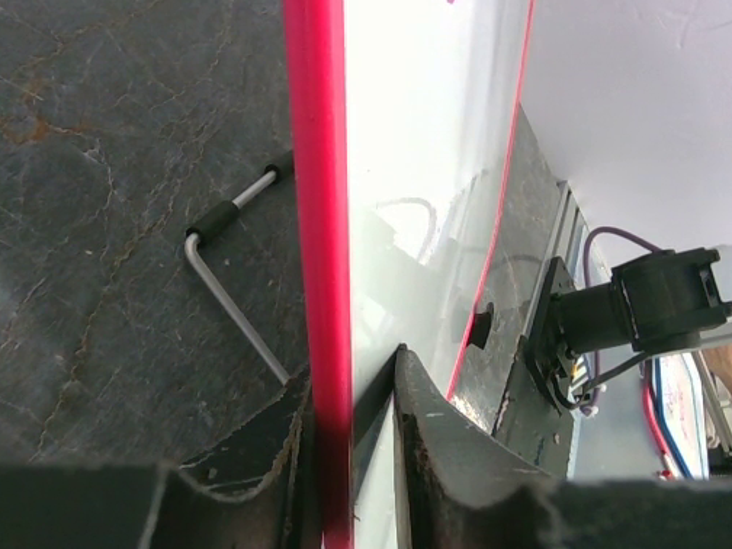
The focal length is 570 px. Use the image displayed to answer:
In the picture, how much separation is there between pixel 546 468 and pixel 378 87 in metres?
0.444

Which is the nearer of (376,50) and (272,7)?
(376,50)

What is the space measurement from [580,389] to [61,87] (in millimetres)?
523

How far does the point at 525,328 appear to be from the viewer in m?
0.524

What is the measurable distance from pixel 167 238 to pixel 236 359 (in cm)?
5.7

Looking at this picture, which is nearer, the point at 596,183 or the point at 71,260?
the point at 71,260

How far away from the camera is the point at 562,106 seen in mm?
761

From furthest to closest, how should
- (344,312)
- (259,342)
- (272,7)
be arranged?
(272,7), (259,342), (344,312)

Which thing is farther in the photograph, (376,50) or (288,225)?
(288,225)

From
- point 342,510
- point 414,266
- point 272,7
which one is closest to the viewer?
point 342,510

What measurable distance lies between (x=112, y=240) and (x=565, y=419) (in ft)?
1.494

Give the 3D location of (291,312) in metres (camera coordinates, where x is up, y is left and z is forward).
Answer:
(-0.019, 0.036, 0.275)

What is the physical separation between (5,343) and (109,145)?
0.087 m

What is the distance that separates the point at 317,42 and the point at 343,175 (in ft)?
0.058

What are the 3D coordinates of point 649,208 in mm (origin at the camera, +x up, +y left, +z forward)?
(93, -400, 799)

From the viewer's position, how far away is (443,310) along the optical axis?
239mm

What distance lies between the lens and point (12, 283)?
177 mm

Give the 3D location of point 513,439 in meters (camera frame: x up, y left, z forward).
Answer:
(-0.127, -0.113, 0.432)

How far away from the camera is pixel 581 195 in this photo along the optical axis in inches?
32.19

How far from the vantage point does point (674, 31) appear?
0.673 meters

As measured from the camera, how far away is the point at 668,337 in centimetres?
49.0

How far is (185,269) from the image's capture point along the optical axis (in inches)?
9.14

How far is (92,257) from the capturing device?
201 mm
